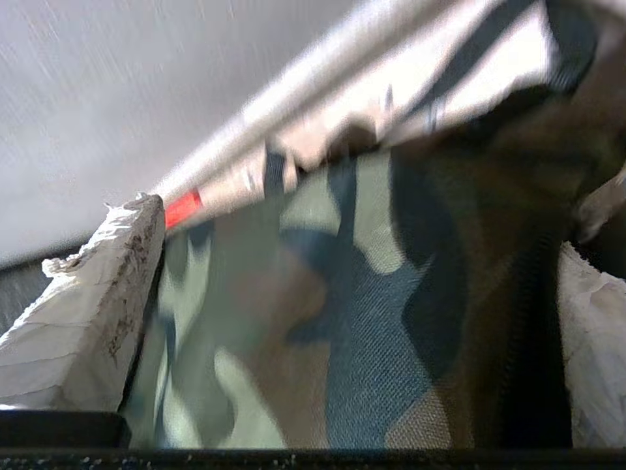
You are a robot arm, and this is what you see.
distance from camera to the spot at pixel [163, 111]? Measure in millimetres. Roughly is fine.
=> 331
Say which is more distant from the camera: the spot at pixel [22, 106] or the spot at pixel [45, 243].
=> spot at pixel [45, 243]
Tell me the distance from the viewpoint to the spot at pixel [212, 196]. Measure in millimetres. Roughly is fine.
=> 619
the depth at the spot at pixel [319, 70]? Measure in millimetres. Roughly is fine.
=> 363
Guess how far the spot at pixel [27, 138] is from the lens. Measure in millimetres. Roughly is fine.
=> 274
